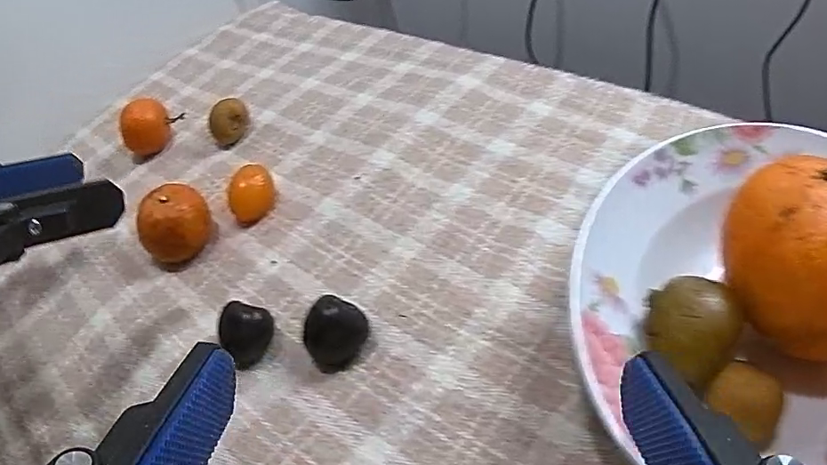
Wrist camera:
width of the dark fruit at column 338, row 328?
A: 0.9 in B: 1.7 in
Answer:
A
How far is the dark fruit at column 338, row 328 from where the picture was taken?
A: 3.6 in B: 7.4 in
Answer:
B
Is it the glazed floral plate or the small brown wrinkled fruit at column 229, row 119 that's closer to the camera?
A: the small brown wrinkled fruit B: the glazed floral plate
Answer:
B
